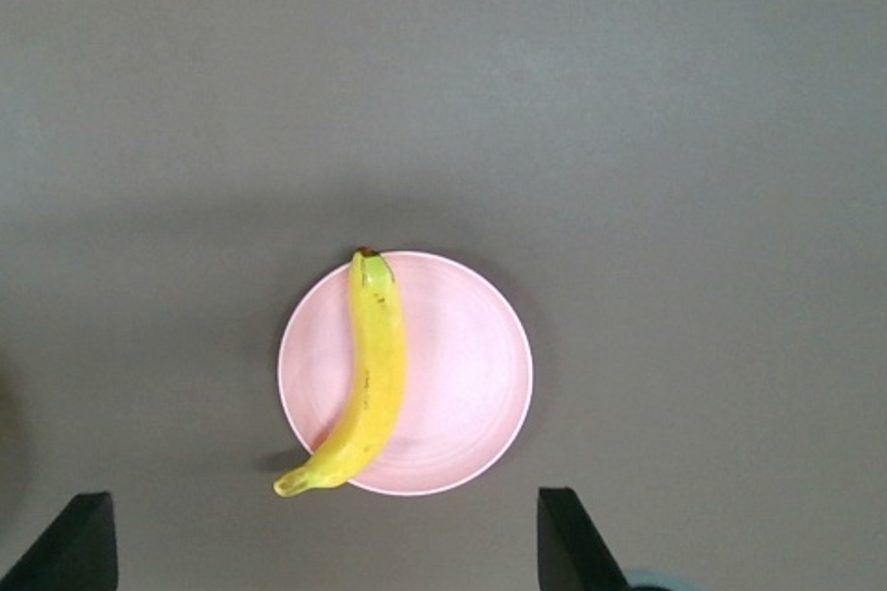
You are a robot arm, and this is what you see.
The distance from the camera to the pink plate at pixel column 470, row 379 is 568 mm.
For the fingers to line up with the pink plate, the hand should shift 91 mm right.
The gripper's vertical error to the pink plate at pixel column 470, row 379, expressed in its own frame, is 95 mm down.
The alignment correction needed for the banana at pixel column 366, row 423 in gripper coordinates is 9 mm right and 117 mm down.
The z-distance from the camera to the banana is 533 mm.
